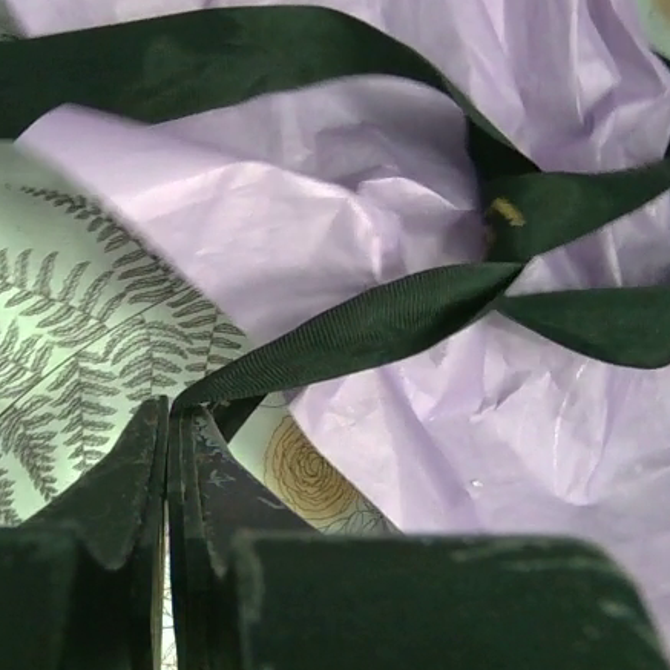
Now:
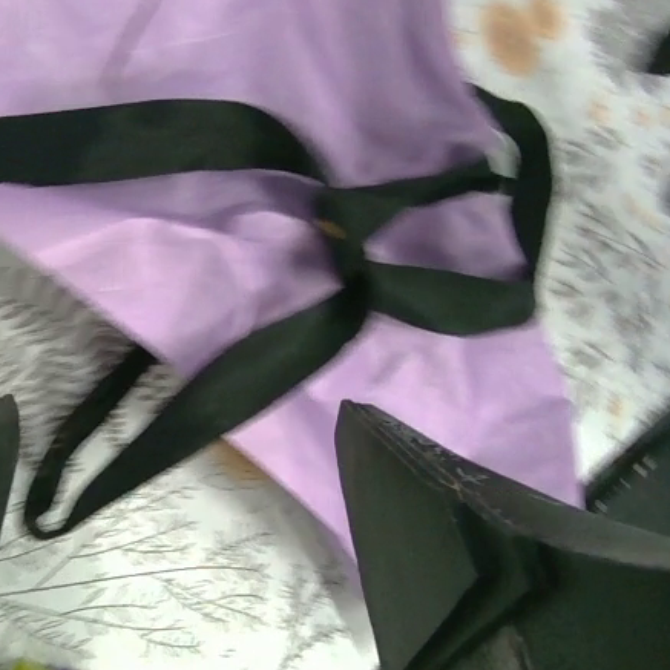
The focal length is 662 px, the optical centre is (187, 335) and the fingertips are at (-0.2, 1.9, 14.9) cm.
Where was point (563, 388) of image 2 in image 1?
out of view
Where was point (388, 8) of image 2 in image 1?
out of view
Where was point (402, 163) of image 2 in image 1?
[563, 133]
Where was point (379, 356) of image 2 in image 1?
[499, 373]
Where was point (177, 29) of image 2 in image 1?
out of view
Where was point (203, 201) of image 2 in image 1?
[326, 161]
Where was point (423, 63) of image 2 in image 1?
[599, 5]
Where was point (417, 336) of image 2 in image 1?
[549, 354]
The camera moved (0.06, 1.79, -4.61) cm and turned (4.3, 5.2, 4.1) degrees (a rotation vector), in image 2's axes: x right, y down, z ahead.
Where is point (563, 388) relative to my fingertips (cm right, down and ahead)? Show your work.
In image 1: out of view, so can't triangulate
Depth by eye ≈ 28.9 cm
Right of the camera ≈ 16.6 cm
Down from the camera ≈ 2.4 cm
From the fingertips = (right, down, depth) − fingertips = (16.6, 2.4, 28.9) − (-0.2, 1.9, 14.9) = (16.8, 0.5, 14.0) cm
Would closing now pinch that exact spot? no
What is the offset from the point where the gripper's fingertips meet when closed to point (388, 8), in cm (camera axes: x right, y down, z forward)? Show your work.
In image 1: out of view, so can't triangulate
Depth by eye ≈ 26.9 cm
Right of the camera ≈ 8.3 cm
Down from the camera ≈ -13.4 cm
From the fingertips = (right, down, depth) − fingertips = (8.3, -13.4, 26.9) − (-0.2, 1.9, 14.9) = (8.5, -15.3, 12.0) cm
Would closing now pinch that exact spot? no
